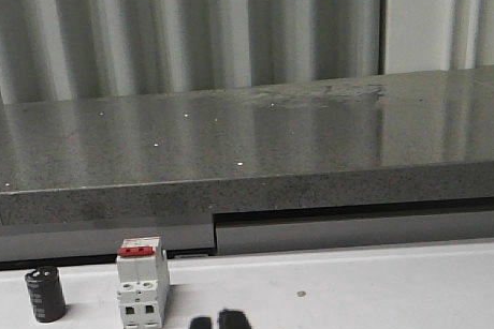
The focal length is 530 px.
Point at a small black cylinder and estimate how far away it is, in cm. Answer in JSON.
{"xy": [43, 284], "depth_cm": 49.4}
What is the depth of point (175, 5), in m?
1.059
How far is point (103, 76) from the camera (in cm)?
115.4
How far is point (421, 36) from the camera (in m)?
1.101
